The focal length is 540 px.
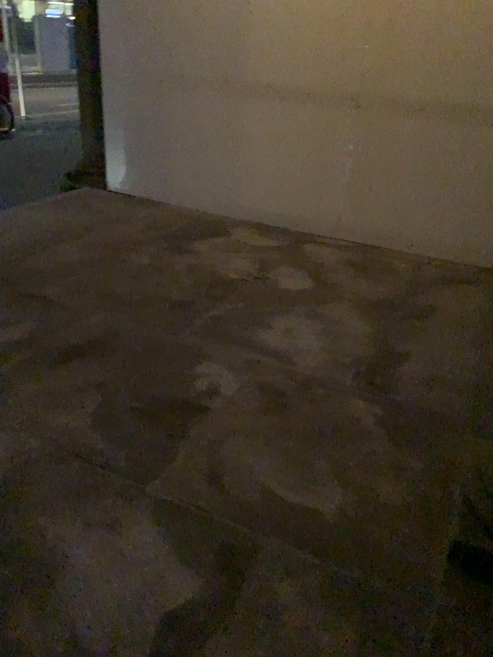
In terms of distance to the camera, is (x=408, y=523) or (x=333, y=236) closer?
(x=408, y=523)

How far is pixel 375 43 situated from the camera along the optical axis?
3.91 meters

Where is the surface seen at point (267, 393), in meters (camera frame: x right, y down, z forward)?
(0.10, 0.33, 2.53)

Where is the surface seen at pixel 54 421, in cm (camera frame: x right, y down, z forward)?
(-79, 41, 224)

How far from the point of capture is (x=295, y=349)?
2908 millimetres

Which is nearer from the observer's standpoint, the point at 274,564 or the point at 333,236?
the point at 274,564

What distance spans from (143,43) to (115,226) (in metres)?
1.62

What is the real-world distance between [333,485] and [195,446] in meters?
0.56

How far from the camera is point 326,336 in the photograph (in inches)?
120

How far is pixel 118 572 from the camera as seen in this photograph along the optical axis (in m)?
1.63

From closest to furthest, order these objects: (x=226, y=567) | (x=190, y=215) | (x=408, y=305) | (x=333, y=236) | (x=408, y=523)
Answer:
(x=226, y=567) < (x=408, y=523) < (x=408, y=305) < (x=333, y=236) < (x=190, y=215)

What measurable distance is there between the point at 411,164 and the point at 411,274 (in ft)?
2.84

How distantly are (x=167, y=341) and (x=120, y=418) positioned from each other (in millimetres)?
685

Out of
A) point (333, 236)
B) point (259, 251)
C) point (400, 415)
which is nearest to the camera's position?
point (400, 415)

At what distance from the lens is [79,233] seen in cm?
427

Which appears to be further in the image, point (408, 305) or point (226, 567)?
point (408, 305)

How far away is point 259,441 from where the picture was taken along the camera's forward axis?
2.21m

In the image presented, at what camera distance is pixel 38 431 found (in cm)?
217

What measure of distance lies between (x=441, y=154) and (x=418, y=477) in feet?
9.05

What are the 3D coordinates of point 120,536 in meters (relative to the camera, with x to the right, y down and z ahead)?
(-0.40, 0.69, 1.75)

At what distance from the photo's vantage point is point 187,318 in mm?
3143

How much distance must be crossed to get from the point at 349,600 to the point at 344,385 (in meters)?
1.16

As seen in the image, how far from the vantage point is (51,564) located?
5.39 feet
